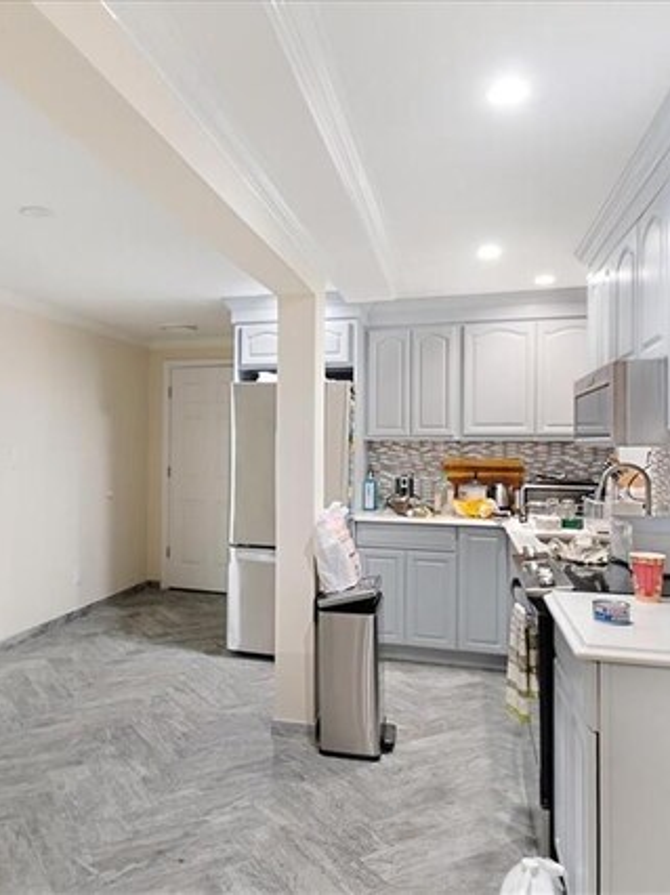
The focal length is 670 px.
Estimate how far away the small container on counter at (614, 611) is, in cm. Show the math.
Opposite edges: (592, 609), (631, 614)
Physical span ≈ 10.3 cm
Span in the image = √((631 − 592)² + (614 − 609)²) = 39 px
Distance from the camera = focal length × physical span / span in the image = 670 × 10.3 / 39 = 176.9 cm
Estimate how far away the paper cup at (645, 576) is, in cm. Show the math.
Opposite edges: (648, 552), (648, 600)
Physical span ≈ 14.5 cm
Span in the image = 600 − 552 = 48 px
Distance from the camera = focal length × physical span / span in the image = 670 × 14.5 / 48 = 202.4 cm
